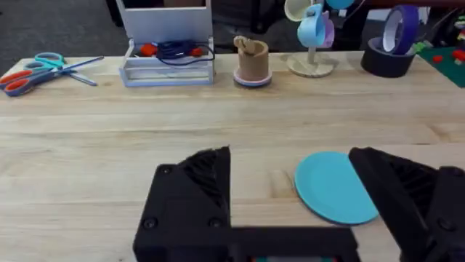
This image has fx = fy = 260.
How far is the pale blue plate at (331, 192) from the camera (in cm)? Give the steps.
Physical span ≈ 10.9 cm
Edge pixels: (311, 154), (349, 224)
Span in the image = √((349 − 311)² + (224 − 154)²) = 80 px
Depth = focal length × physical span ÷ span in the image = 260 × 10.9 ÷ 80 = 35.4 cm
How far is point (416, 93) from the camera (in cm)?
51.0
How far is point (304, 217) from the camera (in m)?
0.328
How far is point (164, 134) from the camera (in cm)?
44.0
